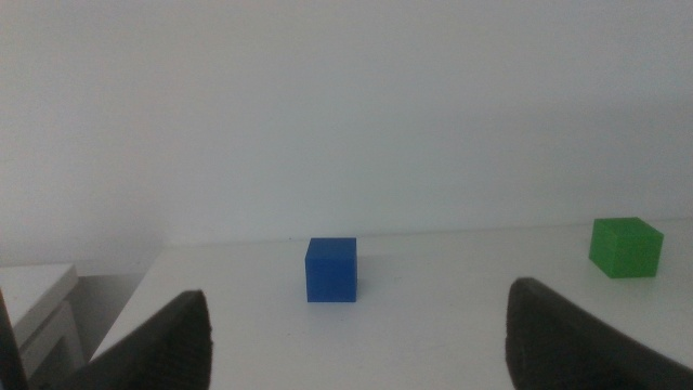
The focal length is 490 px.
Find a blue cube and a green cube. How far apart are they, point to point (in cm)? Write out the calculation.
Blue cube: at (330, 256), depth ≈ 50.3 cm
Green cube: at (626, 239), depth ≈ 52.5 cm
Difference in the image plane ≈ 31.5 cm
Depth difference = 52.5 - 50.3 = 2.2 cm
Total distance = √(difference in the image plane² + depth difference²) = √(31.5² + 2.2²) = 31.6 cm
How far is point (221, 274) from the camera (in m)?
0.591
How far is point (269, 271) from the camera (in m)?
0.594
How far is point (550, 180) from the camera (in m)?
0.656
